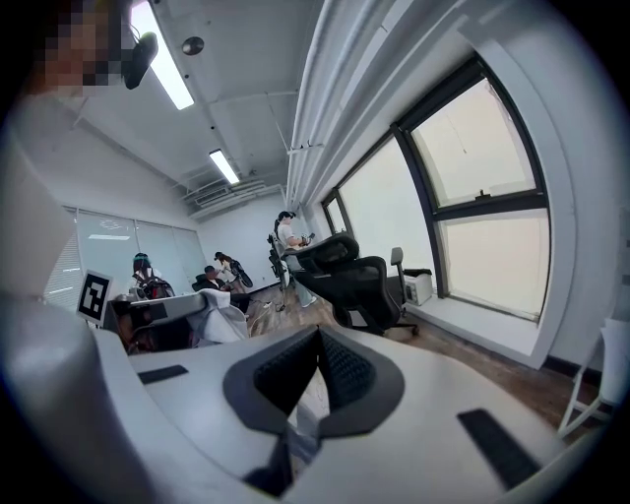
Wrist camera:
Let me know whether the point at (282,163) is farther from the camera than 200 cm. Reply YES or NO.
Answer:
YES
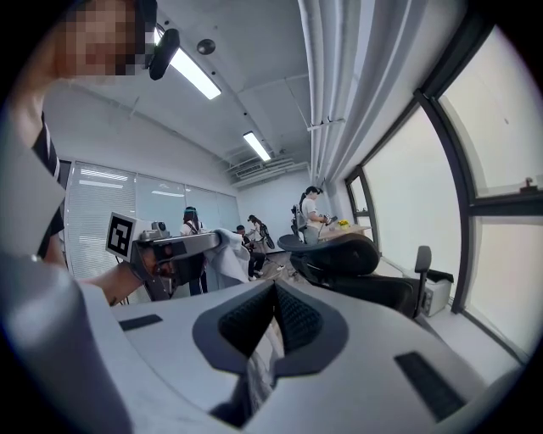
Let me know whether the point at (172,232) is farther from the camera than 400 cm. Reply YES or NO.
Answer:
NO
